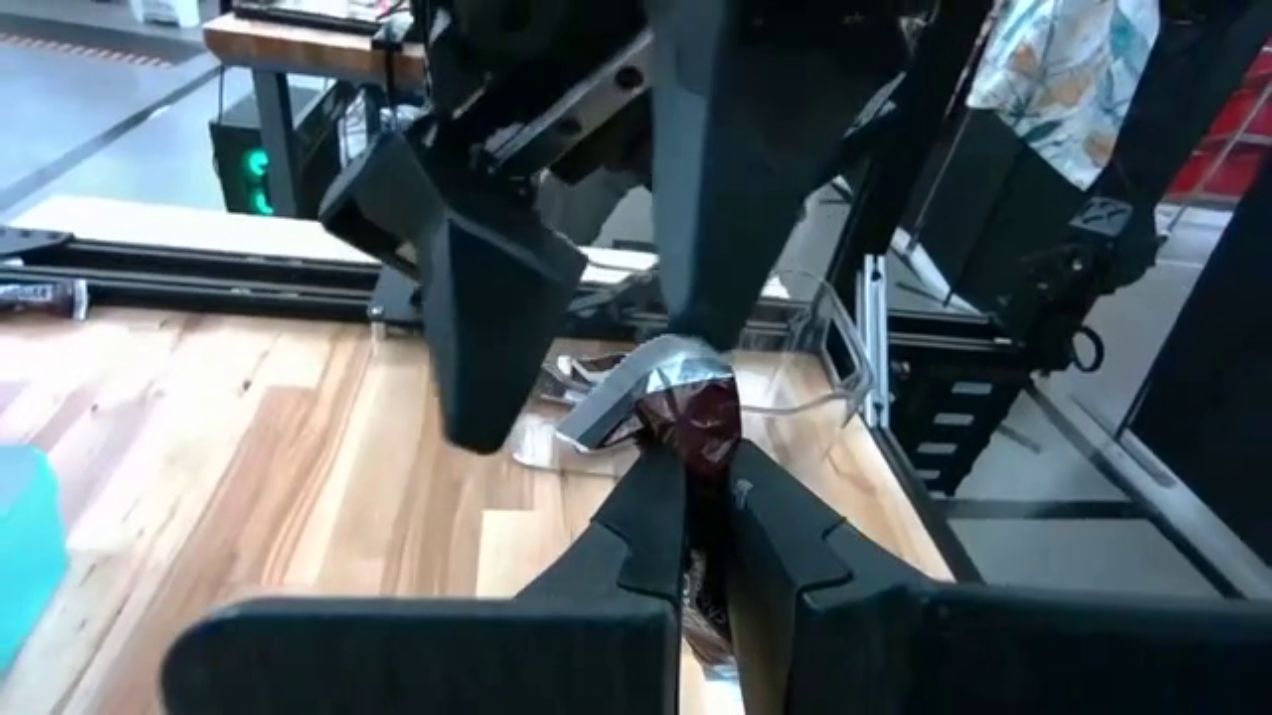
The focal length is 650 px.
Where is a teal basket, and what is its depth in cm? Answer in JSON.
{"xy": [32, 533], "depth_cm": 30.7}
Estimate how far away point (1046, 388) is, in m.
2.382
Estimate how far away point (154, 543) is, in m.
0.360
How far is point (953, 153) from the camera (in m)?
2.947
